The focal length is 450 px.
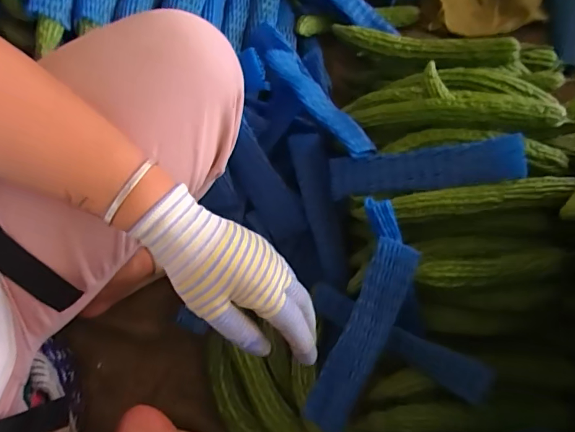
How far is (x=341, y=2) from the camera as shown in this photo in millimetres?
810

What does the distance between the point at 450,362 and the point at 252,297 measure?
0.35 meters

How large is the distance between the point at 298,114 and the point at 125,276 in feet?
1.19

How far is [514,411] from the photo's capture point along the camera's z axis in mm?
569

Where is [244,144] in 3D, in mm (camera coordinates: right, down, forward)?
(-64, -105, 652)

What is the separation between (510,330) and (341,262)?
241mm

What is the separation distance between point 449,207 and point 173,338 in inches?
16.40

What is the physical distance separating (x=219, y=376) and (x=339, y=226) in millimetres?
275

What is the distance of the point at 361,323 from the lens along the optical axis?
0.52 meters

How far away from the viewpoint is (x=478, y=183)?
0.56m

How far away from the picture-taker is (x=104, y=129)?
1.062 feet

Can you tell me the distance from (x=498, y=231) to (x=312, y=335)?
33.5 centimetres

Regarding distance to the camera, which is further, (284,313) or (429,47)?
(429,47)

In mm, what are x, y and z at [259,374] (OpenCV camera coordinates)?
(-37, 209, 597)

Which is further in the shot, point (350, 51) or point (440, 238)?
point (350, 51)

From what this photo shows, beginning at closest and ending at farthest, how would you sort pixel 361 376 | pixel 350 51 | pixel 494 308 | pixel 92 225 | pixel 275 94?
1. pixel 92 225
2. pixel 361 376
3. pixel 494 308
4. pixel 275 94
5. pixel 350 51

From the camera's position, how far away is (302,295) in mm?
361

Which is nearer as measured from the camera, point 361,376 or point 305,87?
point 361,376

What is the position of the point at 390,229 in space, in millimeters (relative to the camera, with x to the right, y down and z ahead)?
(119, 15, 521)

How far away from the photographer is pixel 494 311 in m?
0.58

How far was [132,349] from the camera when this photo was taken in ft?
2.12

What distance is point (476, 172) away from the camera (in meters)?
0.57

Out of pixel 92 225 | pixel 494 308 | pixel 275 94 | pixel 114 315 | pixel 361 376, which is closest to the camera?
pixel 92 225
